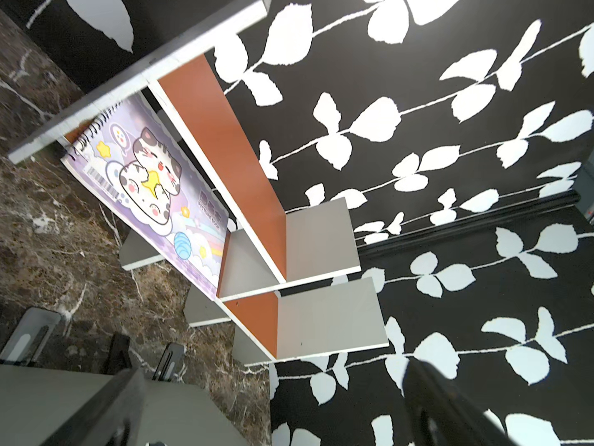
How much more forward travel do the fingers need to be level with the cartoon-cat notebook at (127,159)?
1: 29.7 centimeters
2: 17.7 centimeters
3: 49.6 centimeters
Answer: 1
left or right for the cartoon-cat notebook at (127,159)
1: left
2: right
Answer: 1
